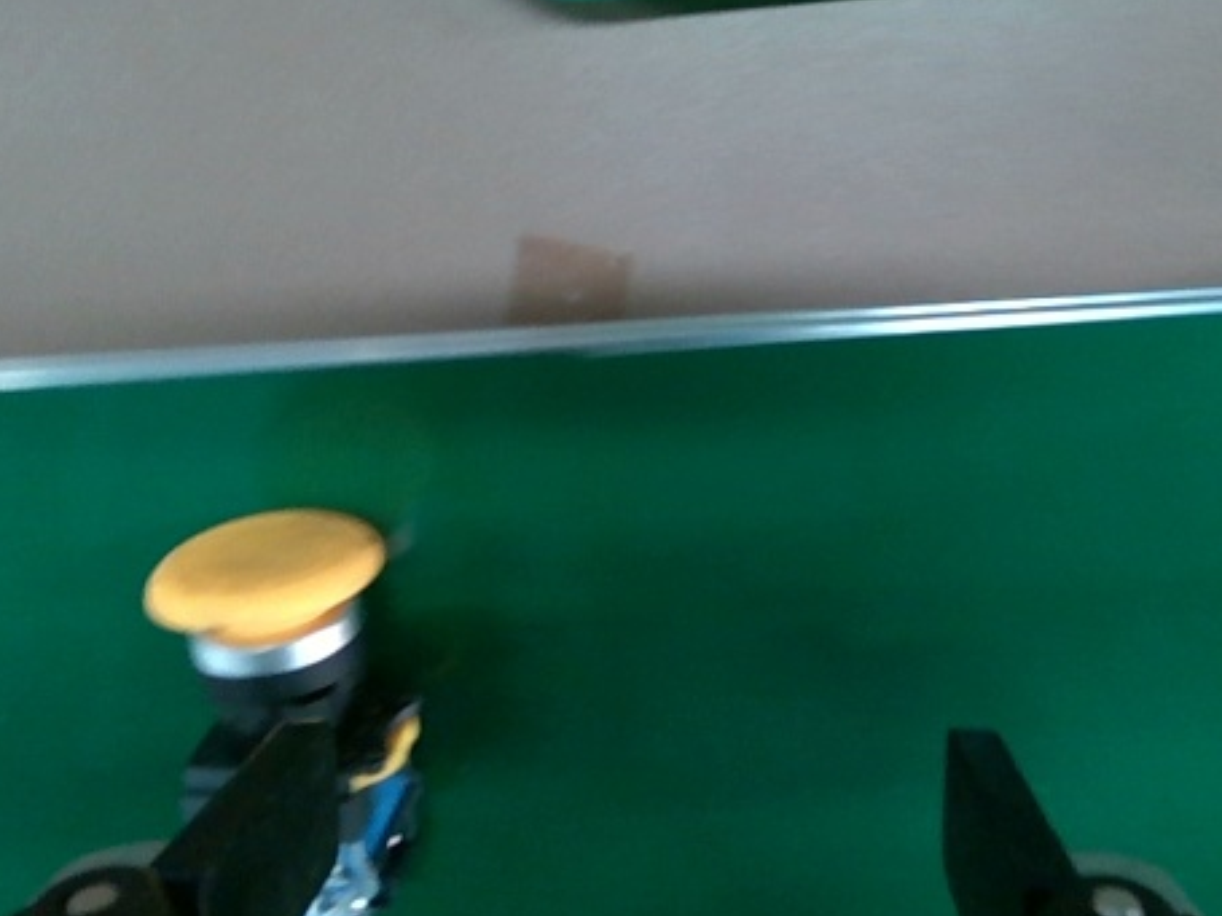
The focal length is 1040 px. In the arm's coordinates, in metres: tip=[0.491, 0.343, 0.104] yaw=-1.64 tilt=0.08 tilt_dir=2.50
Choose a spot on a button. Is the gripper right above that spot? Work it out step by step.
Button: pixel (269, 584)
Spot straight below the gripper: (670, 642)
Error right in the picture: about -0.070 m
Error up in the picture: about 0.020 m
Picture right, in the arm's axes = (cos(yaw), sin(yaw)) = (cos(-1.64), sin(-1.64)) = (-0.069, -0.998)
Picture up, in the arm's axes = (-sin(yaw), cos(yaw)) = (0.998, -0.069)
Move = error right * picture right + error up * picture up = -0.070 * (-0.069, -0.998) + 0.020 * (0.998, -0.069) = (0.025, 0.068) m
Target = tip + move = (0.491, 0.343) + (0.025, 0.068) = (0.516, 0.411) m
Distance to move = sqrt(0.025^2 + 0.068^2) = 0.072 m
Lined up (within 0.02 m)? 0.072 >= 0.02, so no
